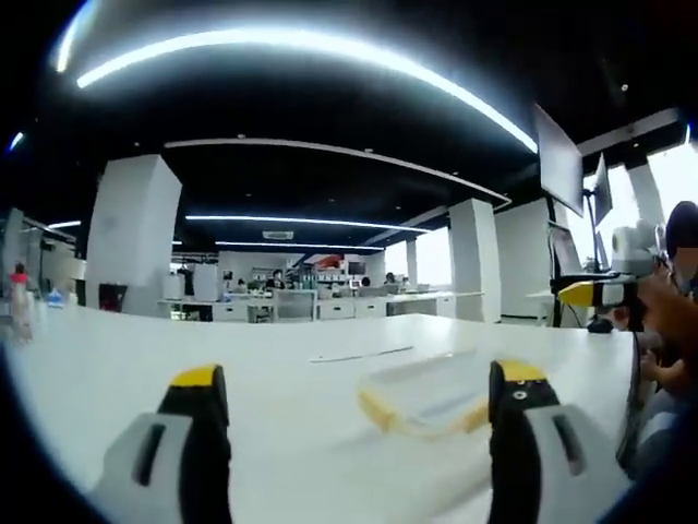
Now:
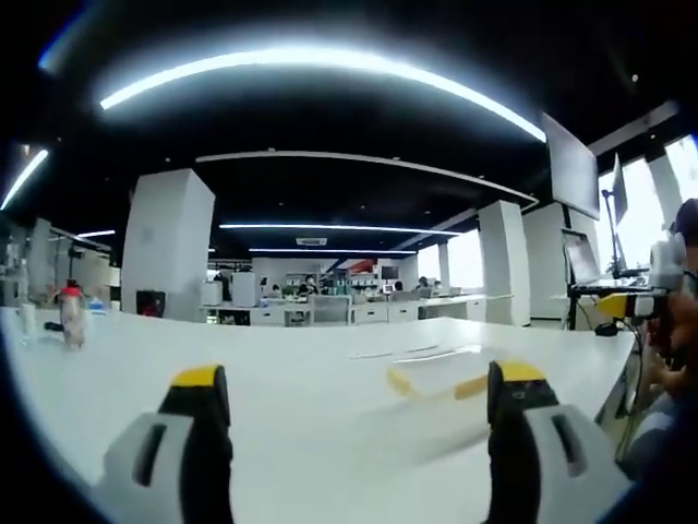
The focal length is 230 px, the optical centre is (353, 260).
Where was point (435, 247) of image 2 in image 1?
[403, 243]
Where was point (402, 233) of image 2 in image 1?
[371, 228]
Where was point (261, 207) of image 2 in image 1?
[228, 198]
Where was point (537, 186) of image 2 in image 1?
[511, 186]
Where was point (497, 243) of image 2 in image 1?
[468, 241]
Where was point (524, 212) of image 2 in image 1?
[496, 211]
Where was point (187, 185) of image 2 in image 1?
[153, 171]
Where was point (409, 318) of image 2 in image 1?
[377, 314]
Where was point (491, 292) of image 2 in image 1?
[460, 289]
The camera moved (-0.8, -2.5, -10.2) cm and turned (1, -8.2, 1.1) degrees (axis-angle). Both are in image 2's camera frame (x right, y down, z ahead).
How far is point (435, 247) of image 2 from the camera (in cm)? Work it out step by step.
Same point in image 1: (403, 243)
Lens distortion: small
Without the rotation = (403, 243) rotated by (-1, 8.2, -1.1) degrees = (438, 245)
Parallax in x = 438 - 435 = 3 px, too small to triangulate
Estimated depth ≈ 586.9 cm
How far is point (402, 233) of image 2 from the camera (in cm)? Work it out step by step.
Same point in image 1: (371, 228)
Lens distortion: small
Without the rotation = (371, 228) rotated by (-1, 8.2, -1.1) degrees = (404, 231)
Parallax in x = 404 - 402 = 2 px, too small to triangulate
Estimated depth ≈ 560.5 cm
